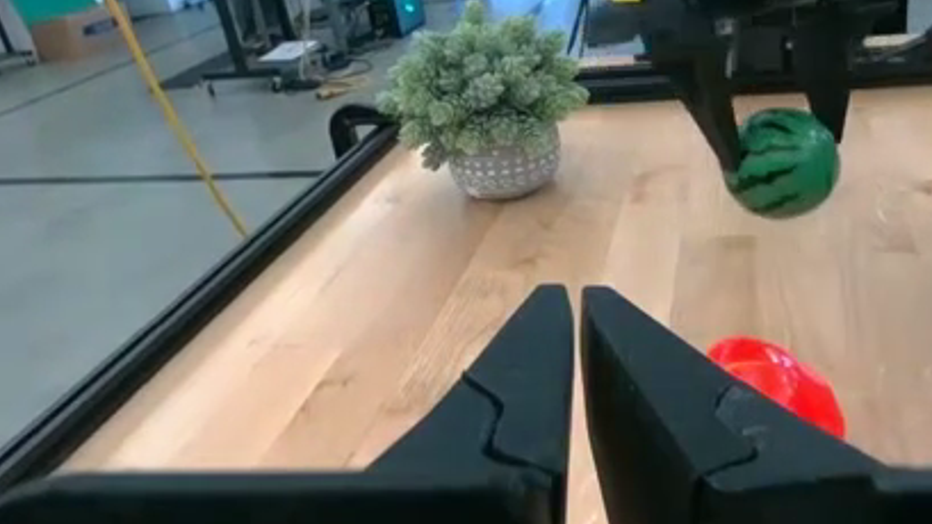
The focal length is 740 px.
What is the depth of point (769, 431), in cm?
6.4
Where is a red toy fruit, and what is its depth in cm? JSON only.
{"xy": [750, 358], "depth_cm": 30.7}
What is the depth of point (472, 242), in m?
0.541
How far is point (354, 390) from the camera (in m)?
0.408
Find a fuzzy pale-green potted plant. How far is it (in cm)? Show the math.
Pixel: (477, 99)
Endpoints: (404, 59), (557, 135)
Apparent size = sqrt((557 - 404)^2 + (135 - 59)^2) = 171 px
True size ≈ 12.9 cm
Distance = focal length * true size / apparent size = 740 * 12.9 / 171 = 55.8 cm
